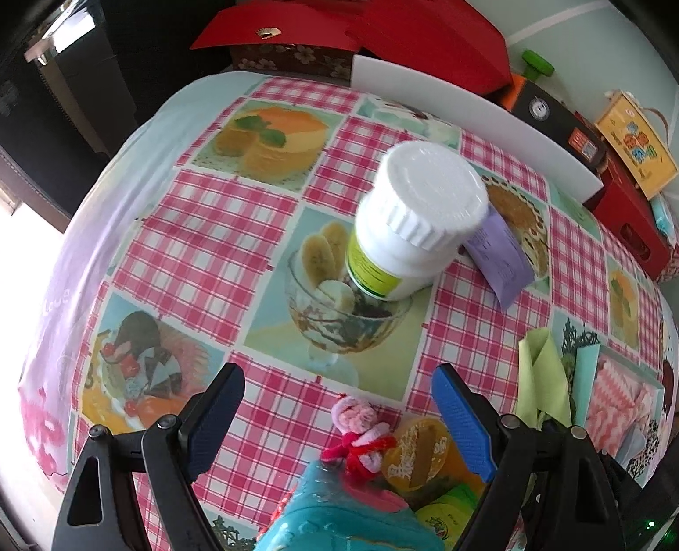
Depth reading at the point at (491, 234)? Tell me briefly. Roughly 19.9 cm.
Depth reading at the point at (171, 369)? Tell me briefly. Roughly 15.4 cm.
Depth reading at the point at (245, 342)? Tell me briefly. Roughly 17.0 cm.
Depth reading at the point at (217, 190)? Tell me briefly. Roughly 20.6 cm.
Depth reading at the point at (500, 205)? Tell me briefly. Roughly 22.9 cm.
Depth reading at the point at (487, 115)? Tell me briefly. Roughly 26.9 cm.
